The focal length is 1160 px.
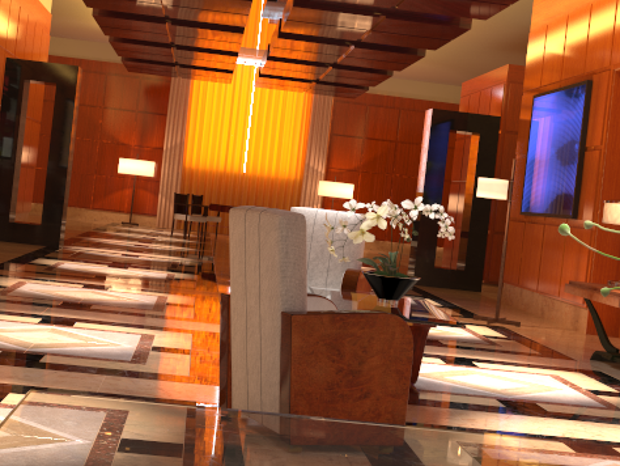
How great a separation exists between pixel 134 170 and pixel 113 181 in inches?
50.8

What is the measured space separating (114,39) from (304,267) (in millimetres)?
15324

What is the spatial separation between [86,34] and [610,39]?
1666 centimetres

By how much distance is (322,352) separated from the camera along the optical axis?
454 cm

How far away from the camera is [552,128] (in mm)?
13079

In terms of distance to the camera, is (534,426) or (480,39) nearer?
(534,426)

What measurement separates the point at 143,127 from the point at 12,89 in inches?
459

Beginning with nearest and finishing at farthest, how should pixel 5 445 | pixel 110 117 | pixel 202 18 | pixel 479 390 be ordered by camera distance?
pixel 5 445 < pixel 479 390 < pixel 202 18 < pixel 110 117

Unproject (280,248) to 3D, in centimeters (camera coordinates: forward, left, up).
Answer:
(455, 12, -6)

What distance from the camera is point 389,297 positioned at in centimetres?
649

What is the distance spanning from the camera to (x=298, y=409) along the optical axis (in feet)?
14.8

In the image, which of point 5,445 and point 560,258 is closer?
point 5,445

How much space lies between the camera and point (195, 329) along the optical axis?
840 cm

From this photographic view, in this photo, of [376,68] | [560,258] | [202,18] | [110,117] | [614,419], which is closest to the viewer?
[614,419]

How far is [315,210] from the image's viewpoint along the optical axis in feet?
26.7

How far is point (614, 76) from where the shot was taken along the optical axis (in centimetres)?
1153

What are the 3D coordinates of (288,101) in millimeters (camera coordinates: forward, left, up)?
(27551, 515, 3135)

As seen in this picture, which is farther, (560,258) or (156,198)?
(156,198)

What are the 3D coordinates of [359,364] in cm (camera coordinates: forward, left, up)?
(461, -19, -52)

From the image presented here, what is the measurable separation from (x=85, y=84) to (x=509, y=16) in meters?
12.6

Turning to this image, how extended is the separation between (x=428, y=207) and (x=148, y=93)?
21.4 meters

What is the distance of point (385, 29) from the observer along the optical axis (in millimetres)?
14658

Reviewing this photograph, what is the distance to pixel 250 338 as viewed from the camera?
4845 mm
